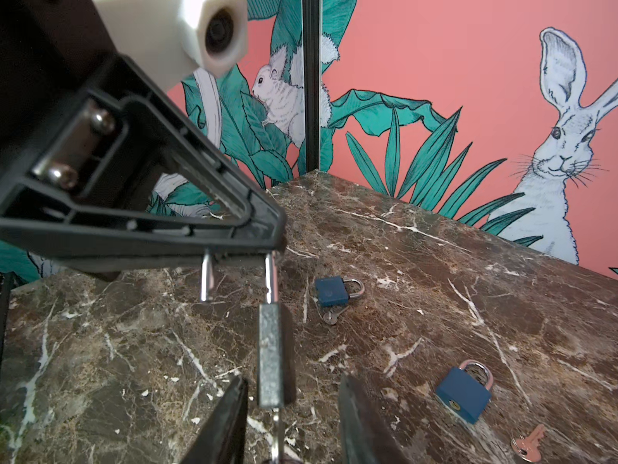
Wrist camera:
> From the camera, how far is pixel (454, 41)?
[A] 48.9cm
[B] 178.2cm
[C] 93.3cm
[A] 48.9cm
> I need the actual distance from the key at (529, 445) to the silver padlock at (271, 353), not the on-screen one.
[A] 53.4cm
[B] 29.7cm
[B] 29.7cm
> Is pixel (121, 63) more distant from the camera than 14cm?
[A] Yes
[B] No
[B] No
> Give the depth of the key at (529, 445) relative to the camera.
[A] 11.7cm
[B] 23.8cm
[B] 23.8cm
